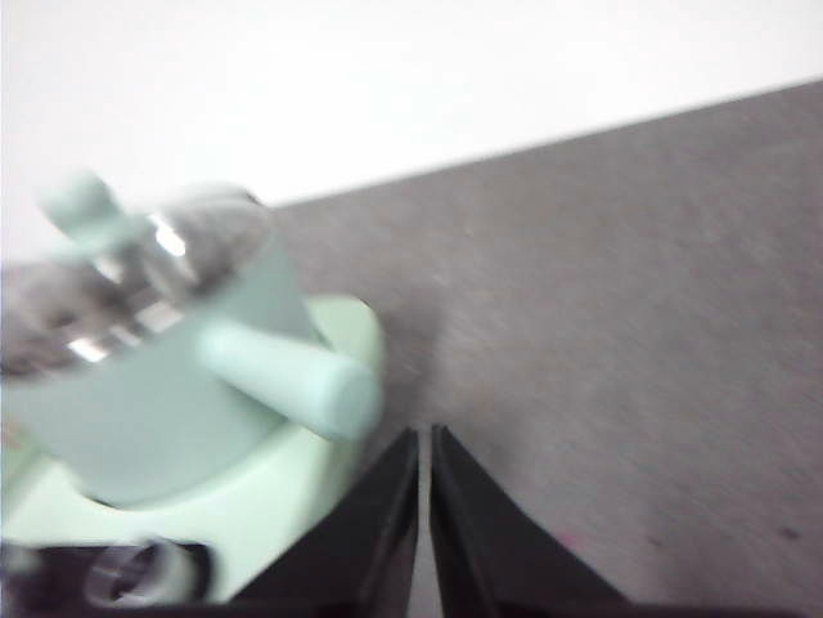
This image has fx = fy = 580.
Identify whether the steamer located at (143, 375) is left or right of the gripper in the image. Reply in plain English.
Left, as far as I can tell.
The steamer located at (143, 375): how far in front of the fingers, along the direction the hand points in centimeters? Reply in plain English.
Close to 11.6 centimeters.
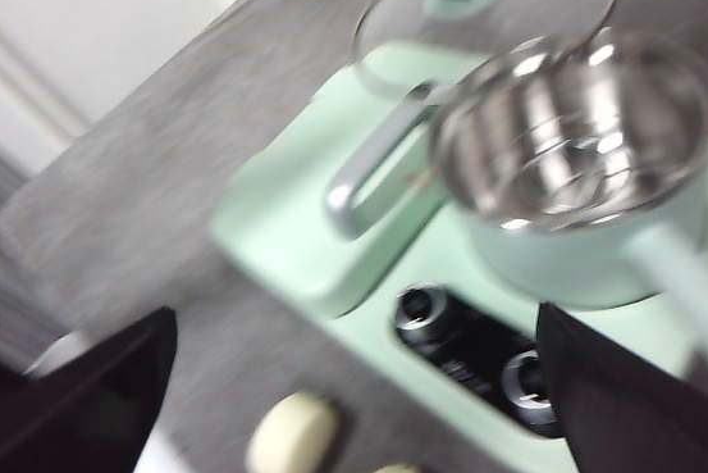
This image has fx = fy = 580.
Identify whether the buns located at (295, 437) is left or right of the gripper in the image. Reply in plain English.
Left, as far as I can tell.
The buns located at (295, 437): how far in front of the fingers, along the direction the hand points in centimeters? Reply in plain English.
Close to 19.4 centimeters.
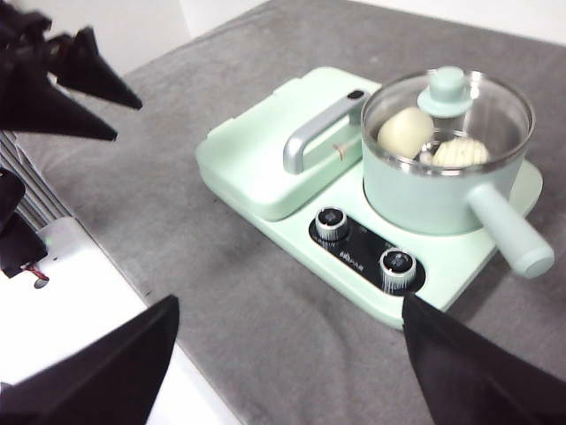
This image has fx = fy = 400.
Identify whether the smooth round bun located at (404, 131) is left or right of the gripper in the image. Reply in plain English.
Right, as far as I can tell.
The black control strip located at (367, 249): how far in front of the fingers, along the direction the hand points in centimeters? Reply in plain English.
Close to 25.8 centimeters.
